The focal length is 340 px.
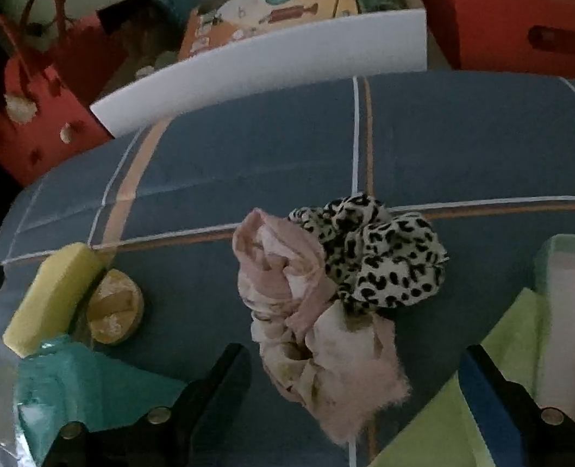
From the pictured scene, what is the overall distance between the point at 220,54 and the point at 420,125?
219mm

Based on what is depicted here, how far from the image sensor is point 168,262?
0.744 feet

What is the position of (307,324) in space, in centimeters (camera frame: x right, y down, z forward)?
(0.8, 3.9, 13.9)

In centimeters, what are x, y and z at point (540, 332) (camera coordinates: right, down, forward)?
(10.1, 4.0, 10.3)

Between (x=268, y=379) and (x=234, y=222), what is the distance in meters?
0.105

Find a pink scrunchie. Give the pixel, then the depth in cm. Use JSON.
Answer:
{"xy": [314, 337], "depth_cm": 13.4}

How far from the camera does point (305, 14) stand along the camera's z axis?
333mm

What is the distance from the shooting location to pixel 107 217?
281 millimetres

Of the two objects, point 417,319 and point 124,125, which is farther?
point 124,125

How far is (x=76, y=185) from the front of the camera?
1.114ft

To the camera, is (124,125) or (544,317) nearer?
(544,317)

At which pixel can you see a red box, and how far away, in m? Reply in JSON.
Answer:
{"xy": [531, 22], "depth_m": 0.250}

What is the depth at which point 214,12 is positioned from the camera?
1.300 ft

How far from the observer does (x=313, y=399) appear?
0.410 ft

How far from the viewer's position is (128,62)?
0.427 meters

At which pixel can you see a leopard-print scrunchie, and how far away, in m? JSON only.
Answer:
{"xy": [379, 255], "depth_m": 0.136}

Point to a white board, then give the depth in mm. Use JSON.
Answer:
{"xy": [260, 65], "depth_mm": 315}

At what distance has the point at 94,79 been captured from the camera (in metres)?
0.381

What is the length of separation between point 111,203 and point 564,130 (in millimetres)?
394

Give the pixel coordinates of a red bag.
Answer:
(31, 114)

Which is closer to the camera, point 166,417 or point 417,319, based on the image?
point 166,417

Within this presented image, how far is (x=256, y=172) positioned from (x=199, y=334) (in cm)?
12.0
